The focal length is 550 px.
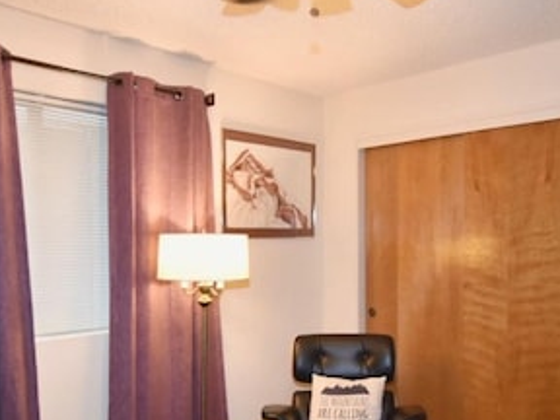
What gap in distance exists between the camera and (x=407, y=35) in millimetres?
2983

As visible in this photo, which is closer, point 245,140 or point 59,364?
point 59,364

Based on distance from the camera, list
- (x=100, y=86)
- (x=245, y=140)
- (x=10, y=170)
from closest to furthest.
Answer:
(x=10, y=170) → (x=100, y=86) → (x=245, y=140)

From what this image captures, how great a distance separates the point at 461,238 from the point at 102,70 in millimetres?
2251

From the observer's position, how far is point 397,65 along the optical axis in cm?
347

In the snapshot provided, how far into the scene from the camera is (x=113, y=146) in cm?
298

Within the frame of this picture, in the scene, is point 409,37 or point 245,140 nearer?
point 409,37

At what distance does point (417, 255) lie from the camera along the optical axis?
3627 mm

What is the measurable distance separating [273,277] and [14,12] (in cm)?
204

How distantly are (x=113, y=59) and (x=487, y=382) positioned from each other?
2.79 metres

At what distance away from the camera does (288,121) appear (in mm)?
4004

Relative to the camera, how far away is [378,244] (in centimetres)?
387

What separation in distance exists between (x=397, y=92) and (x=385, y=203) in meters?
0.73

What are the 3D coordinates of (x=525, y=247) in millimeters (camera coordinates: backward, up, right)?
(-3066, -219, 1416)

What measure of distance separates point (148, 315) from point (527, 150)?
2.29m

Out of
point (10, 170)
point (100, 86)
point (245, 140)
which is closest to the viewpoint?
point (10, 170)

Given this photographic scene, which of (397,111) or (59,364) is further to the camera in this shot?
(397,111)

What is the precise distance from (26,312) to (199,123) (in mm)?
1377

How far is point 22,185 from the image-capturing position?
275 cm

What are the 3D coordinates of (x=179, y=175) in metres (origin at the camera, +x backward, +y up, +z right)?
(-3.19, 0.17, -0.54)

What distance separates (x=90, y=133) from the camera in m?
3.07

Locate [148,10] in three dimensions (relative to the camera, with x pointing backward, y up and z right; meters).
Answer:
(-2.77, 0.90, -0.59)

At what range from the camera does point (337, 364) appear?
2.95 m
